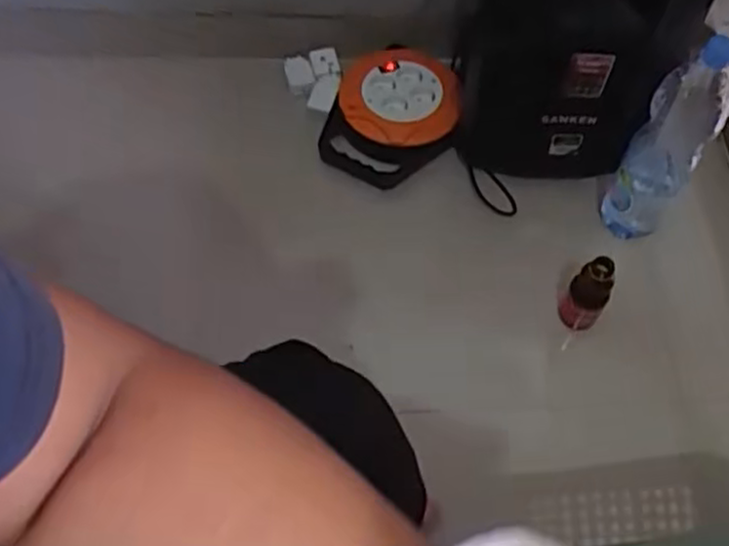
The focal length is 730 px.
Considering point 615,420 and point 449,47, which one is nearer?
point 615,420

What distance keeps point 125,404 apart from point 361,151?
0.867 metres

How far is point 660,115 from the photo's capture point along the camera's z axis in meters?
1.036

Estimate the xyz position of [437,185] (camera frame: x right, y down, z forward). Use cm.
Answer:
(11.9, -14.1, 117.1)

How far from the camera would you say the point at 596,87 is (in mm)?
999

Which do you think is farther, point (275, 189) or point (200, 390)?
point (275, 189)

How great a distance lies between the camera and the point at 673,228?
3.526 feet

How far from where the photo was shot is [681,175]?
1057mm

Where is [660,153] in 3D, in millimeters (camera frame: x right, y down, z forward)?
(454, -183, 1077)

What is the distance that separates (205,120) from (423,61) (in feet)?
1.216

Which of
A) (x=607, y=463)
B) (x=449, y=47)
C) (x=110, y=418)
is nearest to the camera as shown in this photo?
(x=110, y=418)

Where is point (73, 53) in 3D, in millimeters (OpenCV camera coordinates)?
(-447, -343, 1170)

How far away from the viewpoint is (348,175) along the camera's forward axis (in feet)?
3.789

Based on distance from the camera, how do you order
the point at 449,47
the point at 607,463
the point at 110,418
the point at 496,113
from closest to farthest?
the point at 110,418
the point at 607,463
the point at 496,113
the point at 449,47

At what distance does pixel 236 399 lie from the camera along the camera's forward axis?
1.122 ft

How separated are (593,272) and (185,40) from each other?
0.764 metres

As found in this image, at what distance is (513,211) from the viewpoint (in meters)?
1.152

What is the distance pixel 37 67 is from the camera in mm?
1181

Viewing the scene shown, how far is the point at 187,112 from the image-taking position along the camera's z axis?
120.3cm

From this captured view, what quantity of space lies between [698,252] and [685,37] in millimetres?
314

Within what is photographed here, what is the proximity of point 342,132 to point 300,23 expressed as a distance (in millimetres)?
217

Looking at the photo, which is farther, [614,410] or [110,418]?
[614,410]

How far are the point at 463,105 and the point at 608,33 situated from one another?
26.8cm
